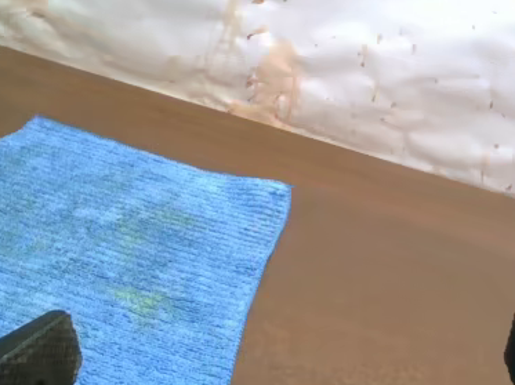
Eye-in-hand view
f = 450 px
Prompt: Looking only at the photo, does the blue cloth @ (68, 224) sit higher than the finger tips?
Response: Yes.

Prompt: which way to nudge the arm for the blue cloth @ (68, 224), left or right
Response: Left.

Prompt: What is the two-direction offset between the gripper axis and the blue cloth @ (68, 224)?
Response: 7.4 inches to the left, 4.9 inches down.

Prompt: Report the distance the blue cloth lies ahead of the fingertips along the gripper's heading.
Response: 8.7 inches.

